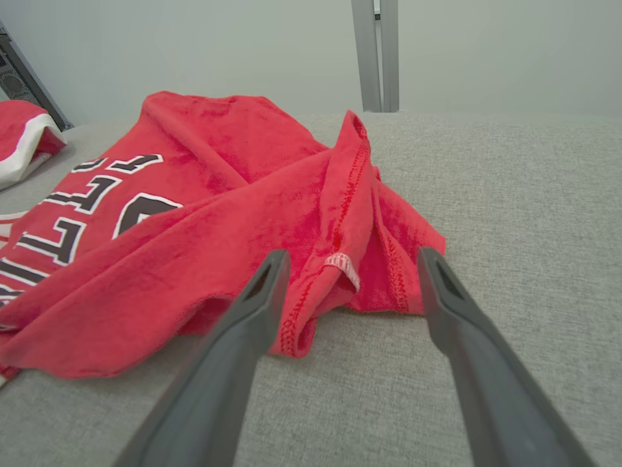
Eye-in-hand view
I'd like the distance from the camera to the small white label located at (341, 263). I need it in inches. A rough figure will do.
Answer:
Approx. 5 in
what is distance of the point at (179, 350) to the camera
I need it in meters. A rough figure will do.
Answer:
Approx. 0.17 m
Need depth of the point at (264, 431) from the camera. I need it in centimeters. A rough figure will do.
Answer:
Approx. 14 cm
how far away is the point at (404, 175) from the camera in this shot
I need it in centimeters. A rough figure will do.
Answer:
Approx. 24 cm
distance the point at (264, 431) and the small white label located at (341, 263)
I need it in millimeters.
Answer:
Approx. 77 mm
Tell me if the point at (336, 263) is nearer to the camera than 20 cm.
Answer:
Yes
